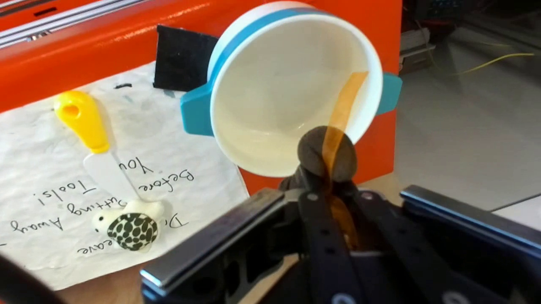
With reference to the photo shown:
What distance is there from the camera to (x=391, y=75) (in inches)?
8.48

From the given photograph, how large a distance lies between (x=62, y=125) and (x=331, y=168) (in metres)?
0.217

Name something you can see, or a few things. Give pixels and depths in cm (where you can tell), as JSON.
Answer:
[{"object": "plush toy", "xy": [133, 229], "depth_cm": 28.7}, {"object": "yellow-handled spatula", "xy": [82, 118], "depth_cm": 23.2}, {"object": "paper sheet", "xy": [34, 147], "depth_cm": 24.9}, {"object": "white pot", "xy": [274, 84]}, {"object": "black square", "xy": [182, 59], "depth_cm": 23.1}]

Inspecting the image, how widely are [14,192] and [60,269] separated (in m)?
0.116

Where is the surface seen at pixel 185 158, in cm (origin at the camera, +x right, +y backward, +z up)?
(-8.0, -28.6, -0.5)

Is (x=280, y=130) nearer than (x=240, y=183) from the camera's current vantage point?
Yes

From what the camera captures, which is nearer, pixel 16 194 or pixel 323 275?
pixel 323 275

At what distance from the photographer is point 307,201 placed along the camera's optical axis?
0.397ft

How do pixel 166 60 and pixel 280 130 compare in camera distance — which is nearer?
pixel 166 60

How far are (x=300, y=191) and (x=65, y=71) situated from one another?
195 mm

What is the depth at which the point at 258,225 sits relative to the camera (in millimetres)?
107

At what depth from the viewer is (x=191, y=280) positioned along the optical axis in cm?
8.3

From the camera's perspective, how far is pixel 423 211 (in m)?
0.116

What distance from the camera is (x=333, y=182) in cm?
14.6

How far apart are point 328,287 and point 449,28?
4.035ft

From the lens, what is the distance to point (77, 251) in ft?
1.069

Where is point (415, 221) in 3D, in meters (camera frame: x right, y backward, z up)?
(0.054, -0.116, -0.025)

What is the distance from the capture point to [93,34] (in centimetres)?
21.7
